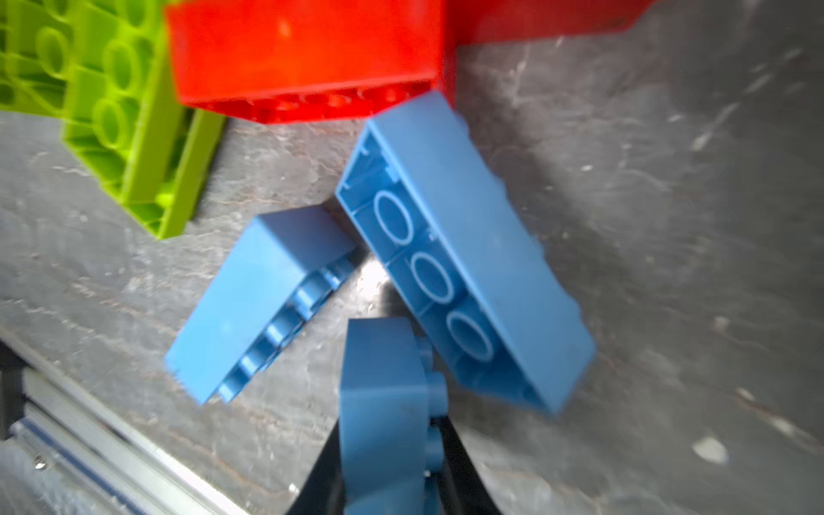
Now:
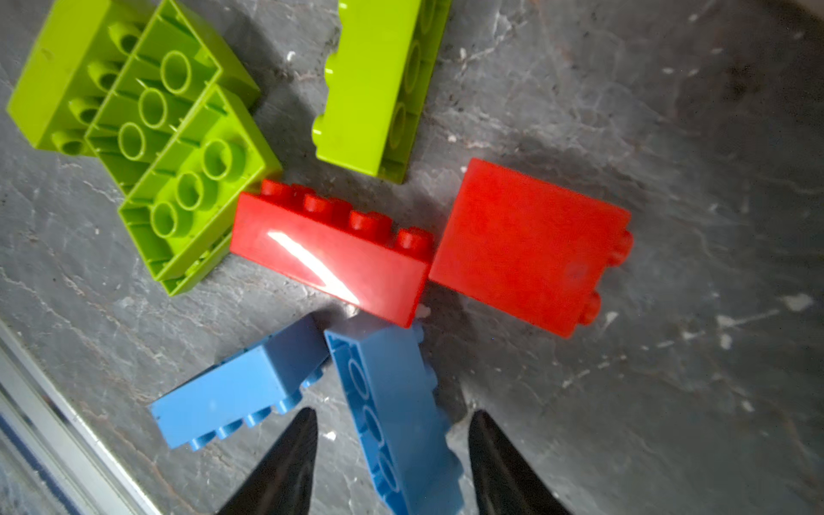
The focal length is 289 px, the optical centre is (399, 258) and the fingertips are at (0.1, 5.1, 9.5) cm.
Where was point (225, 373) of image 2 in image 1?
[226, 277]
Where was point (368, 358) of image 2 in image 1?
[396, 147]
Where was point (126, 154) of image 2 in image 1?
[54, 73]
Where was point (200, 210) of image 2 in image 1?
[143, 90]
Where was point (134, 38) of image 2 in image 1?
out of view
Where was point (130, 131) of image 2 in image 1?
[49, 41]
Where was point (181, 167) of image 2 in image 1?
[106, 49]
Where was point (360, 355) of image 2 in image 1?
[383, 148]
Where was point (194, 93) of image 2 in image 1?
out of view
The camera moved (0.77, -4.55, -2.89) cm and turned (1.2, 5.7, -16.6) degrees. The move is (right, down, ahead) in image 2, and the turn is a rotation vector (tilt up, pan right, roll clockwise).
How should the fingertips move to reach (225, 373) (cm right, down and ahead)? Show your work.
Same point in image 1: (226, 277)
Lens distortion: small
With the camera's turn undone = (226, 277) rotated by (-1.2, -5.7, 16.6) degrees = (186, 226)
Parallax in y = 226 - 373 = -147 px
Pixels from centre = 226 - 258 = -32 px
Depth = (focal length * move down - pixels from centre * move ahead) / parallax = (289 * (-4.55) - (-32) * (-2.89)) / (-147) = (-1314.95 - 92.48) / (-147) = -1407.43 / (-147) = 9.6 cm
Right of the camera ≈ -5.7 cm
Down from the camera ≈ 3.5 cm
From the fingertips = (right, down, depth) - fingertips = (-5.7, 3.5, 9.6) - (0.1, 5.1, 9.5) = (-5.8, -1.6, 0.1) cm
Between the fingers? no
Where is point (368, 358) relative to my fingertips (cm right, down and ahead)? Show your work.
Same point in image 1: (396, 147)
Lens distortion: small
With the camera's turn undone = (396, 147) rotated by (-1.2, -5.7, 16.6) degrees = (399, 153)
Parallax in y = 153 - 358 = -205 px
Pixels from centre = 153 - 258 = -105 px
Depth = (focal length * move down - pixels from centre * move ahead) / parallax = (289 * (-4.55) - (-105) * (-2.89)) / (-205) = (-1314.95 - 303.45) / (-205) = -1618.4 / (-205) = 7.9 cm
Right of the camera = (x - centre x) * depth / focal length = (368 - 399) * 7.9 / 289 = -0.8 cm
Down from the camera = (y - centre y) * depth / focal length = (358 - 258) * 7.9 / 289 = 2.7 cm
From the fingertips = (right, down, depth) - fingertips = (-0.8, 2.7, 7.9) - (0.1, 5.1, 9.5) = (-0.9, -2.4, -1.6) cm
Between the fingers? no
